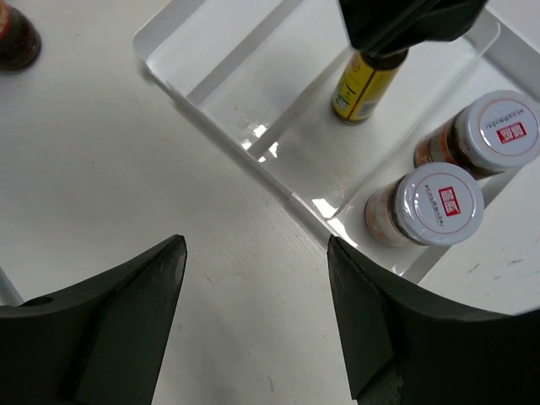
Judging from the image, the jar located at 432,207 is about 10.0 centimetres long.
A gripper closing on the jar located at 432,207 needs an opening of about 5.8 centimetres.
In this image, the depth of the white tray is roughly 34.9 centimetres.
